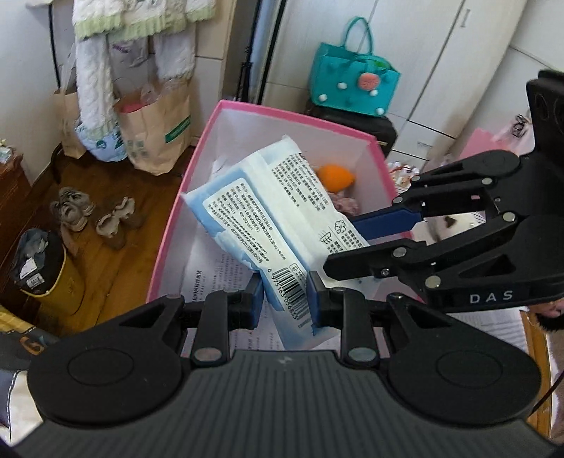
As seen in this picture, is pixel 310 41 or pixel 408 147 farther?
pixel 408 147

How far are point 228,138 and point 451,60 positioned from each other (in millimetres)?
1113

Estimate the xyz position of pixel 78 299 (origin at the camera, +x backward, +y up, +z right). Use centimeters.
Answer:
(-70.1, -29.4, -74.2)

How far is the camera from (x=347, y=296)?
3.97 inches

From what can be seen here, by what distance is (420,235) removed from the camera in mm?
394

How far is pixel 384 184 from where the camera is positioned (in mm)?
285

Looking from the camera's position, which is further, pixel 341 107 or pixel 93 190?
pixel 93 190

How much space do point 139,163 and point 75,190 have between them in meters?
0.41

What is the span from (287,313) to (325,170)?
9.59 inches

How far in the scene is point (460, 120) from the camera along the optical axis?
1061mm

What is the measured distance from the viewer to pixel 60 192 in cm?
91.6

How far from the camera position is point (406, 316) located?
8.1cm

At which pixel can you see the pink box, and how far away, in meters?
[165, 246], 0.164 meters

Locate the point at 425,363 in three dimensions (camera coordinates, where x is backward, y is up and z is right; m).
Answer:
(-0.052, -0.037, 0.036)

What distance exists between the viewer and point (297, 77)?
958 millimetres

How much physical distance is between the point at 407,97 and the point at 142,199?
4.265 feet

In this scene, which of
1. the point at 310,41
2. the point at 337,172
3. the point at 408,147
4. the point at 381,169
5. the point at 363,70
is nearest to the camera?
the point at 381,169

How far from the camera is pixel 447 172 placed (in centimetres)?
16.6
